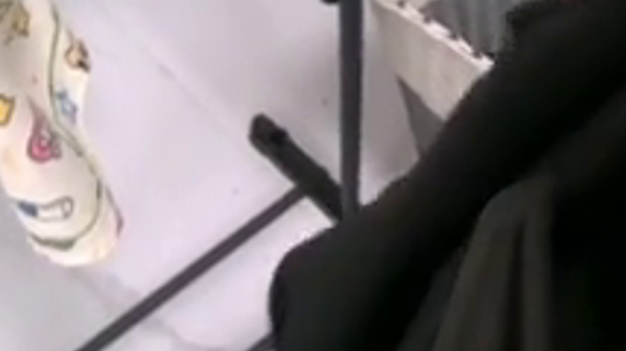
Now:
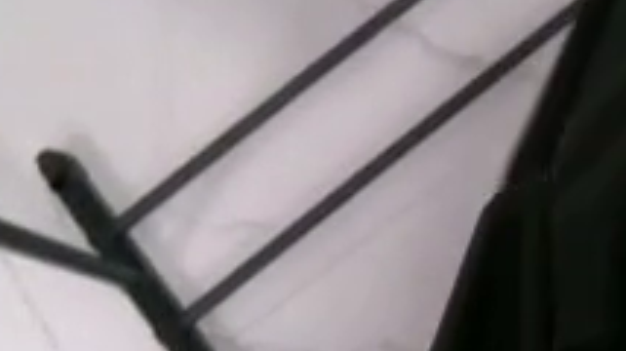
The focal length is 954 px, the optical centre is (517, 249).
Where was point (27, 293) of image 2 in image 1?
out of view
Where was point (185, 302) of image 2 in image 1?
out of view
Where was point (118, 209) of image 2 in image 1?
out of view
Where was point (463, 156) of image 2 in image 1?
out of view
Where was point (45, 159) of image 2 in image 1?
out of view
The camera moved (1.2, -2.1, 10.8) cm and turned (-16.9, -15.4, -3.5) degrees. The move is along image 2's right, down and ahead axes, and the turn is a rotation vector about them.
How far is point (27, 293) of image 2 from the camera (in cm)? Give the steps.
In image 1: out of view, so can't triangulate
Depth by eye ≈ 108.7 cm
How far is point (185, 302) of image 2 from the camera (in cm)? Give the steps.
In image 1: out of view, so can't triangulate
Depth by eye ≈ 108.0 cm
